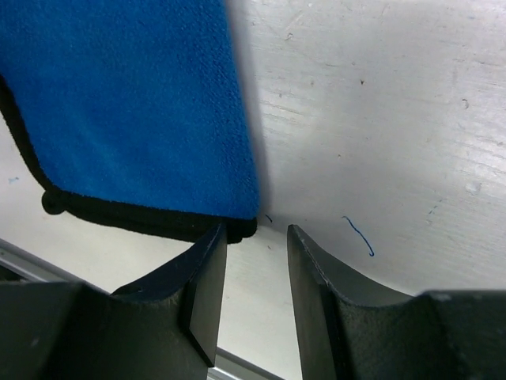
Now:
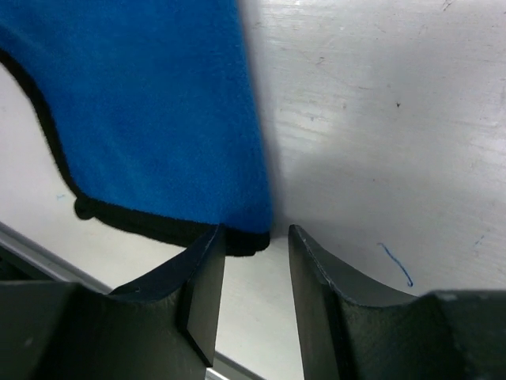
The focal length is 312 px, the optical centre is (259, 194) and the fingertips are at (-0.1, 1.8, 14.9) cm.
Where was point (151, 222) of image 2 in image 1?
[132, 213]
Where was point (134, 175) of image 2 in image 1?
[111, 165]
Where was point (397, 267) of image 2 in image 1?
[360, 238]
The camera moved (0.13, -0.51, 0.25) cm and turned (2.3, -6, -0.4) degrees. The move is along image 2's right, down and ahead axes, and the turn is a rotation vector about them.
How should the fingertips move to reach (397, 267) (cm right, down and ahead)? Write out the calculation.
Match in image 1: (360, 238)
Lens distortion: small
Corrected for the turn = (360, 238) rotated by (-2.3, 6, 0.4) degrees = (398, 254)
Parallax in y = 254 − 267 = -13 px
Pixels from centre = 254 − 194 = 60 px
Depth = (focal length × move down − pixels from centre × move ahead) ÷ parallax = (312 × (-0.51) − 60 × 0.25) ÷ (-13) = (-159.12 − 15) ÷ (-13) = -174.12 ÷ (-13) = 13.4 cm
Right of the camera = (x − centre x) × depth ÷ focal length = (397 − 259) × 13.4 ÷ 312 = 5.9 cm
Down from the camera = (y − centre y) × depth ÷ focal length = (267 − 194) × 13.4 ÷ 312 = 3.1 cm
From the fingertips = (right, down, depth) − fingertips = (5.9, 3.1, 13.4) − (-0.1, 1.8, 14.9) = (6.0, 1.3, -1.5) cm
Is that point where the fingertips would close? no
